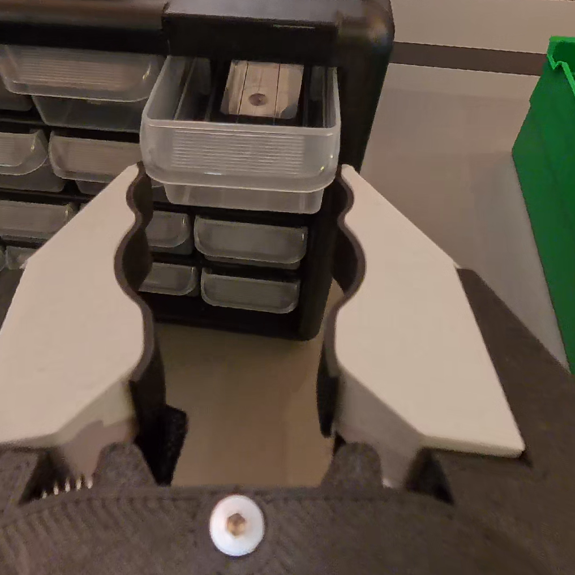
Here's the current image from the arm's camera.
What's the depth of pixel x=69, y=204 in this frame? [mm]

215 mm.

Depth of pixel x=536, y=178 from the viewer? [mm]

357 mm.

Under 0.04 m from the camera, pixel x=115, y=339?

No.

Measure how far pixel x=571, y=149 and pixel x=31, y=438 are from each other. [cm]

34.1 cm.

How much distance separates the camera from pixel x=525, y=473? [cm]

6.7 cm.

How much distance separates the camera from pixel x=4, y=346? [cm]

7.3 cm.

